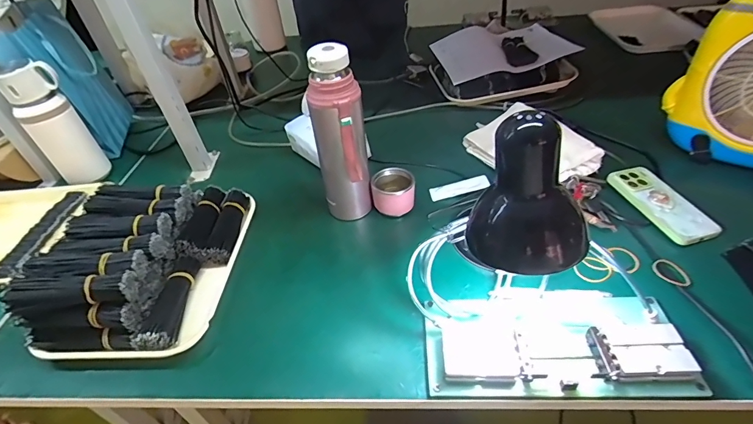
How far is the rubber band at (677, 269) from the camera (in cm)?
51.4
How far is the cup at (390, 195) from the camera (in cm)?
63.9
